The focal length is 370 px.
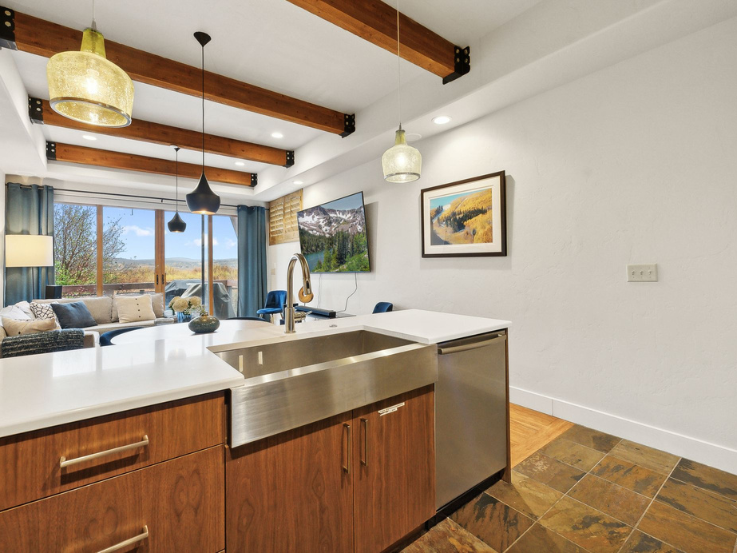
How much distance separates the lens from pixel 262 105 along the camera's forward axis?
3.19 meters

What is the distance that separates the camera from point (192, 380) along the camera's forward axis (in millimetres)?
986

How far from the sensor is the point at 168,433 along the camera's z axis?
92 centimetres

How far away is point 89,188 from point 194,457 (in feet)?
19.3

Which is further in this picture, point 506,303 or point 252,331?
point 506,303

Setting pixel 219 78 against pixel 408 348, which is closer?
pixel 408 348

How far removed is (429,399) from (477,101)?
7.47 ft

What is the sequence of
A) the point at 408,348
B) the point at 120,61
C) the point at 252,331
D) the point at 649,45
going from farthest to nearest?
the point at 120,61, the point at 649,45, the point at 252,331, the point at 408,348

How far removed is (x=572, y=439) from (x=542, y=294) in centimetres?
99

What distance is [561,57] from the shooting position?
2.21m

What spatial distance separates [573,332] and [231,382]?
94.5 inches

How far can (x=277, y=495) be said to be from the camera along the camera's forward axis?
1086 mm

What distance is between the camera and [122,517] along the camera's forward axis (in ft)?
2.84

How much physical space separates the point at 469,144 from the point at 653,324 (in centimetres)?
192

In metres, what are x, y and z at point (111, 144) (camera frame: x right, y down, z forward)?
(-3.10, -1.59, 4.43)

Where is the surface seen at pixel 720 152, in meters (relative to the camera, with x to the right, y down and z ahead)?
(1.86, -0.66, 1.93)

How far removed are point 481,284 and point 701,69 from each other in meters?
1.85

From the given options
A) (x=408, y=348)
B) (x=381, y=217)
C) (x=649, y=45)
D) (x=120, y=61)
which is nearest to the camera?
(x=408, y=348)

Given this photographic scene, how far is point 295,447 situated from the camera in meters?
1.13

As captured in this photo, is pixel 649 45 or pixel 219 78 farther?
pixel 219 78

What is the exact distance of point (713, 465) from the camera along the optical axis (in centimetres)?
198

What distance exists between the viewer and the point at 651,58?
7.06 ft

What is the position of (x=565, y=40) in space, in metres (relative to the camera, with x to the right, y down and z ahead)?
(1.14, -1.36, 2.11)
